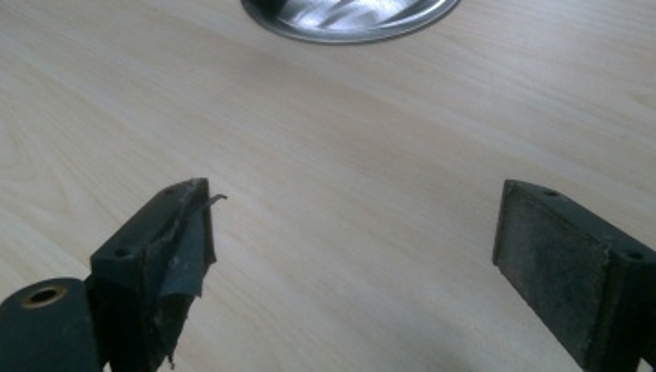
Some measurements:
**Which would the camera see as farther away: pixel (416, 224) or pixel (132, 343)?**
pixel (416, 224)

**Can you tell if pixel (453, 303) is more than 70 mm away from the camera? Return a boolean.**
true

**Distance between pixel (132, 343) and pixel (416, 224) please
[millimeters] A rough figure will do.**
115

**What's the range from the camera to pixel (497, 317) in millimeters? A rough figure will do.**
135

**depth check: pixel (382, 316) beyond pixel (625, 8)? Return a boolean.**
false

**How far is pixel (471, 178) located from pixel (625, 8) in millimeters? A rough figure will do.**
152

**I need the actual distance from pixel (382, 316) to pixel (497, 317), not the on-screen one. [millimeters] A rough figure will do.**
38

